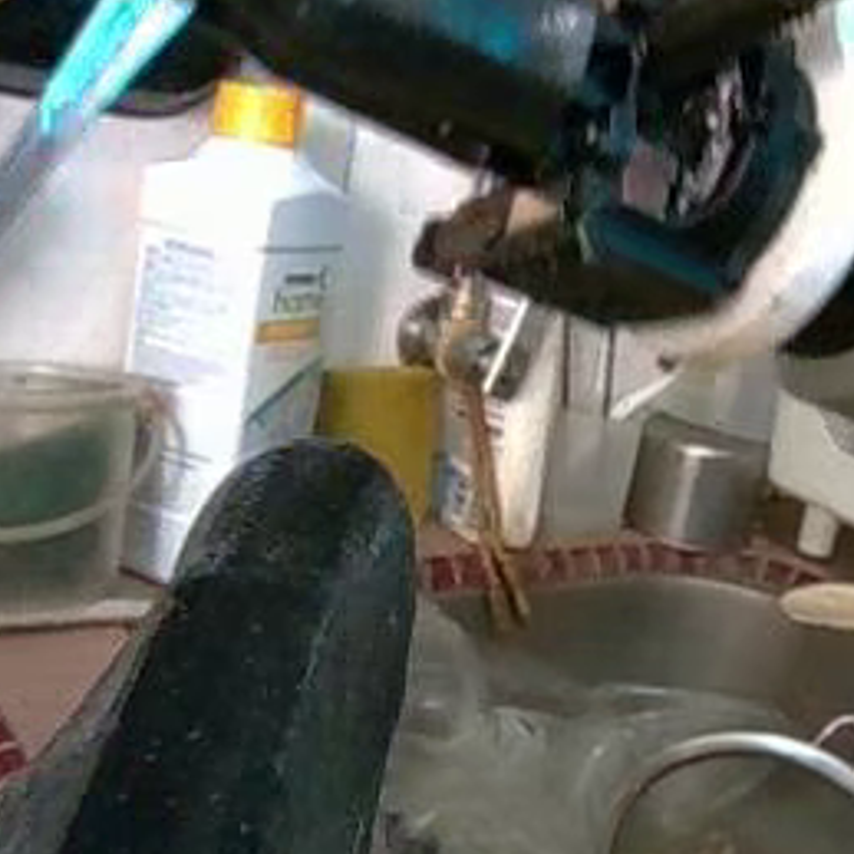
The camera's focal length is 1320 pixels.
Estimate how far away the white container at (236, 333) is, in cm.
58.7
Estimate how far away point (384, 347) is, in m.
0.743
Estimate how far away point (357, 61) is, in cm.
20.4
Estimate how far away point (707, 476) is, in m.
0.818
